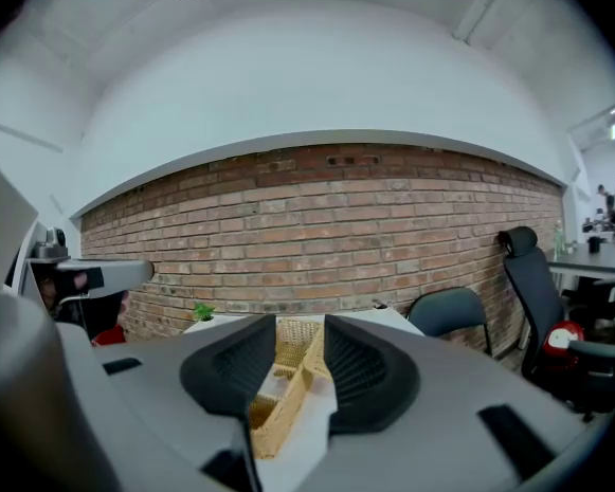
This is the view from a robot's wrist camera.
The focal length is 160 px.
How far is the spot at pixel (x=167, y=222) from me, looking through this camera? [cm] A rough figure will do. approximately 62 centimetres
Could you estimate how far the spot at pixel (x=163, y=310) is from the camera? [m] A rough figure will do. approximately 0.63 metres
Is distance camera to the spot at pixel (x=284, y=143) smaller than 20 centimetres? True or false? false
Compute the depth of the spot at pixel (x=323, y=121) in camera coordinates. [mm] approximately 459 millimetres
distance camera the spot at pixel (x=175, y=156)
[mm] approximately 469 millimetres
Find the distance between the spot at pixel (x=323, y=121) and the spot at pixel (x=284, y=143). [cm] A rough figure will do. approximately 16 centimetres
